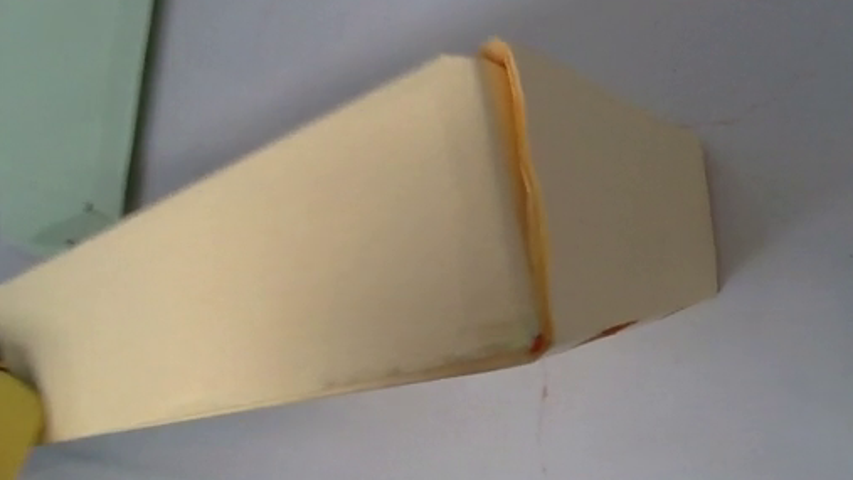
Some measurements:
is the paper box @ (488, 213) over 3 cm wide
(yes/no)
Yes.
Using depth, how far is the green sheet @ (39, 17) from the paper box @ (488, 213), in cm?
38.5
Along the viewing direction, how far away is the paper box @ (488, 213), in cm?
8.5
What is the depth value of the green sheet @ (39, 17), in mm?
351
